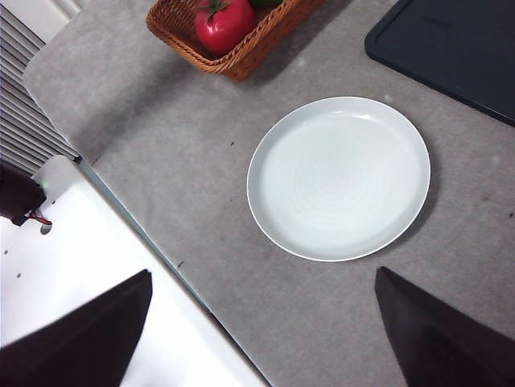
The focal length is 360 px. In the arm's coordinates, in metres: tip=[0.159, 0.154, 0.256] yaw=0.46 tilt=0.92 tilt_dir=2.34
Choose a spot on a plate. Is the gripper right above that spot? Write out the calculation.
Plate: pixel (339, 176)
Going straight down, the gripper lands at: (359, 346)
Offset right in the picture: about 0.000 m
Offset up in the picture: about 0.164 m
Picture right, in the arm's axes = (cos(yaw), sin(yaw)) = (cos(0.46), sin(0.46)) = (0.896, 0.444)
Picture up, in the arm's axes = (-sin(yaw), cos(yaw)) = (-0.444, 0.896)
Move = offset right * picture right + offset up * picture up = 0.000 * (0.896, 0.444) + 0.164 * (-0.444, 0.896) = (-0.073, 0.147) m
New position = tip + move = (0.159, 0.154) + (-0.073, 0.147) = (0.086, 0.301) m
Distance to move = sqrt((-0.073)^2 + 0.147^2) = 0.164 m
Lined up (within 0.02 m)? 0.164 >= 0.02, so no
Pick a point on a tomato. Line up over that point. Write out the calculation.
Tomato: pixel (224, 22)
Going straight down, the gripper lands at: (359, 346)
Offset right in the picture: about -0.119 m
Offset up in the picture: about 0.380 m
Picture right, in the arm's axes = (cos(yaw), sin(yaw)) = (cos(0.46), sin(0.46)) = (0.896, 0.444)
Picture up, in the arm's axes = (-sin(yaw), cos(yaw)) = (-0.444, 0.896)
Move = offset right * picture right + offset up * picture up = -0.119 * (0.896, 0.444) + 0.380 * (-0.444, 0.896) = (-0.275, 0.288) m
New position = tip + move = (0.159, 0.154) + (-0.275, 0.288) = (-0.116, 0.442) m
Distance to move = sqrt((-0.275)^2 + 0.288^2) = 0.398 m
Lined up before the move (within 0.02 m)? 0.398 >= 0.02, so no
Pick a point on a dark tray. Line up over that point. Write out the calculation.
Dark tray: pixel (453, 44)
Going straight down, the gripper lands at: (359, 346)
Offset right in the picture: about 0.137 m
Offset up in the picture: about 0.301 m
Picture right, in the arm's axes = (cos(yaw), sin(yaw)) = (cos(0.46), sin(0.46)) = (0.896, 0.444)
Picture up, in the arm's axes = (-sin(yaw), cos(yaw)) = (-0.444, 0.896)
Move = offset right * picture right + offset up * picture up = 0.137 * (0.896, 0.444) + 0.301 * (-0.444, 0.896) = (-0.011, 0.331) m
New position = tip + move = (0.159, 0.154) + (-0.011, 0.331) = (0.148, 0.485) m
Distance to move = sqrt((-0.011)^2 + 0.331^2) = 0.331 m
Lined up before the move (within 0.02 m)? 0.331 >= 0.02, so no
